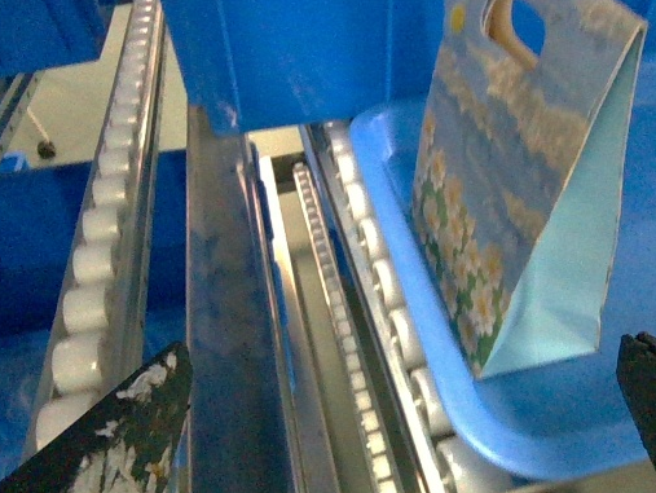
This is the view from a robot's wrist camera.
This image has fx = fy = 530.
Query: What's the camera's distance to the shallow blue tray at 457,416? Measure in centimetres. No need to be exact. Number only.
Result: 19
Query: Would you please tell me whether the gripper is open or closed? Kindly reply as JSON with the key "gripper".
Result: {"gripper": "open"}
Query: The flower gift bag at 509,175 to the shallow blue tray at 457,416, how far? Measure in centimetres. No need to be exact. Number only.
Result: 9
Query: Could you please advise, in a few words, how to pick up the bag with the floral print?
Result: Grip gently, avoid crushing it.
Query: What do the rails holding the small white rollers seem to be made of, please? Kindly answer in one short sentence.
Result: The rails seem to be made of metal.
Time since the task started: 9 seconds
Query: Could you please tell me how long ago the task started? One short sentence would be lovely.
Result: The task started 9 seconds ago.
